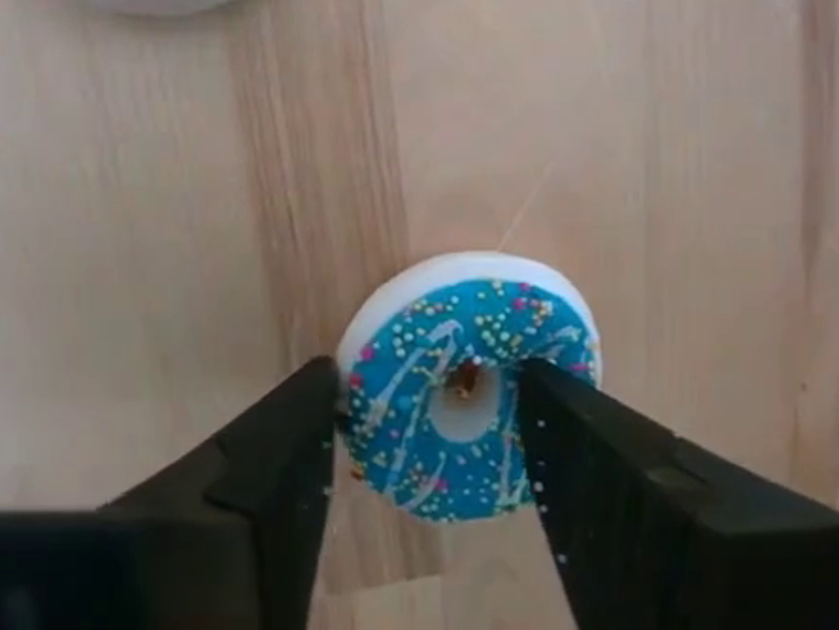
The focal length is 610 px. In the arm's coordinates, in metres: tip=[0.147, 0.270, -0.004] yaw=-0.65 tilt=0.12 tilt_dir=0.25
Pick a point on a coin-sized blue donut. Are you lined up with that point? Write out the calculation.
Coin-sized blue donut: at (468, 395)
Spot straight below the gripper: (438, 391)
Gap right in the picture ≈ 0.005 m
Gap up in the picture ≈ 0.002 m
Picture right, in the arm's axes = (cos(yaw), sin(yaw)) = (cos(-0.65), sin(-0.65)) = (0.796, -0.605)
Picture up, in the arm's axes = (-sin(yaw), cos(yaw)) = (0.605, 0.796)
Move = gap right × picture right + gap up × picture up = 0.005 × (0.796, -0.605) + 0.002 × (0.605, 0.796) = (0.005, -0.001) m
Target = tip + move = (0.147, 0.270) + (0.005, -0.001) = (0.152, 0.269) m
Distance to move = √(0.005² + (-0.001)²) = 0.005 m
Lined up (within 0.02 m)? 0.005 < 0.02, so yes
